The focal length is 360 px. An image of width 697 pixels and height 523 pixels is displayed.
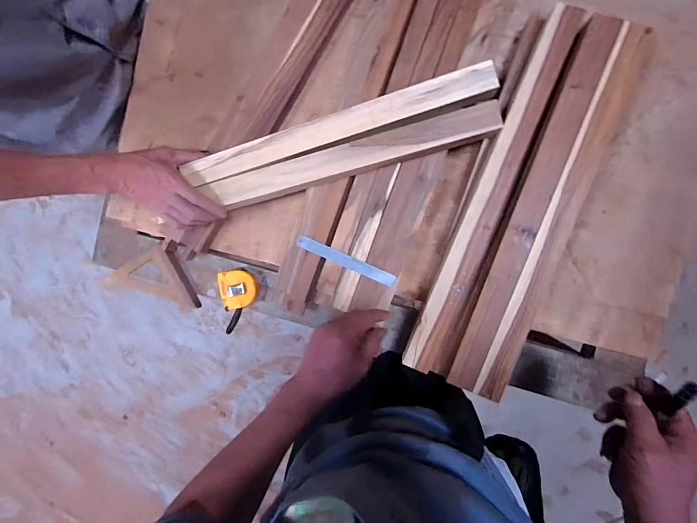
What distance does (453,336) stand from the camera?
1.843ft

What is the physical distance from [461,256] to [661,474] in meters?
0.306

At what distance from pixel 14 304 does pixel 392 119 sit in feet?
5.911

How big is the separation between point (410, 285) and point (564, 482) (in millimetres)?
1105

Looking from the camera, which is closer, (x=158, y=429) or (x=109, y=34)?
(x=109, y=34)

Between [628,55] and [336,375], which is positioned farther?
[628,55]

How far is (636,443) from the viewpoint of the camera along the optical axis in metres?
0.364

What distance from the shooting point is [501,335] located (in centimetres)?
52.1

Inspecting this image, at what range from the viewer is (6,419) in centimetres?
154.9

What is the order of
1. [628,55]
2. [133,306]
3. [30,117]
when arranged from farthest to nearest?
[133,306], [30,117], [628,55]

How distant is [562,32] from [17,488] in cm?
238.9

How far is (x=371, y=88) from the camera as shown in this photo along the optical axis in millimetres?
573

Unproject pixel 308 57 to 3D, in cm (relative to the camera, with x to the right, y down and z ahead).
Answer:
(-6.7, -33.7, 59.7)

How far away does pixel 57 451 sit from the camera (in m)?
1.515

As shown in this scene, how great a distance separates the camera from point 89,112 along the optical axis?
60.6 centimetres

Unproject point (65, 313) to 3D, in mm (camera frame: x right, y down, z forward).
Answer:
(-1184, 219, 1513)

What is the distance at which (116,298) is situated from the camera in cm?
144.4

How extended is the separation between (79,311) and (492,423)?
1.681 metres

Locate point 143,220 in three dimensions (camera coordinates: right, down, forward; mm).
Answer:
(-383, -76, 675)

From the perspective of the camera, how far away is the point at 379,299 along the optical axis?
0.579 metres

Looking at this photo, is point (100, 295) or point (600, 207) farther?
point (100, 295)

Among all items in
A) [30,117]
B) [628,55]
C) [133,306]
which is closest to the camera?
[628,55]

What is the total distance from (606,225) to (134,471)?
186.0cm
